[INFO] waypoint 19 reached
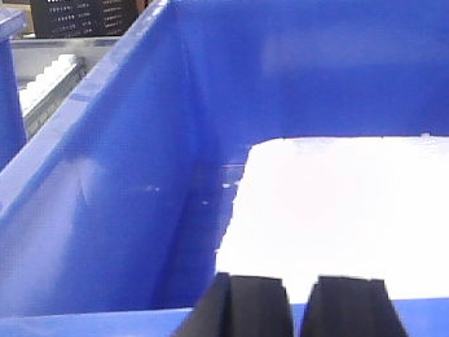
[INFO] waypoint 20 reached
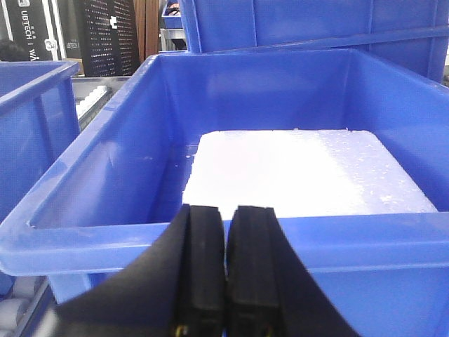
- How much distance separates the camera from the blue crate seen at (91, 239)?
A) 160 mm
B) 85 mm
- A
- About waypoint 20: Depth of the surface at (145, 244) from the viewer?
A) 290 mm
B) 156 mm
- B
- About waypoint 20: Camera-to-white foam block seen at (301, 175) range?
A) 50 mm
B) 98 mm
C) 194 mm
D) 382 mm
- D
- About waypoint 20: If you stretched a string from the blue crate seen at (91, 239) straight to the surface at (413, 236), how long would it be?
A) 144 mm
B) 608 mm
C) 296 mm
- A
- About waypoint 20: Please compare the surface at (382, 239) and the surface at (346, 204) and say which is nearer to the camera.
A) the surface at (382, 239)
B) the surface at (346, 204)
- A
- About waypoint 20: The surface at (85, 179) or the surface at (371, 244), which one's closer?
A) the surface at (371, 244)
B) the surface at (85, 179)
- A
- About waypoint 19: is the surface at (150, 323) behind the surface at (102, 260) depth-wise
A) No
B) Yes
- A
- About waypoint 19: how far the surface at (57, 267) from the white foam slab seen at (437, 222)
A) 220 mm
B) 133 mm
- A
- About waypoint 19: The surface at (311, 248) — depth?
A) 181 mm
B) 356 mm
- B
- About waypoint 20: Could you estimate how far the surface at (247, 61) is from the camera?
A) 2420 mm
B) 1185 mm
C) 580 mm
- C
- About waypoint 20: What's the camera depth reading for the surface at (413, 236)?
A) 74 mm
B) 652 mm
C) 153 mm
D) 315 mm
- C
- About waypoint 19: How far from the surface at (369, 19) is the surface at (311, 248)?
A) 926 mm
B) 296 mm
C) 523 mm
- B
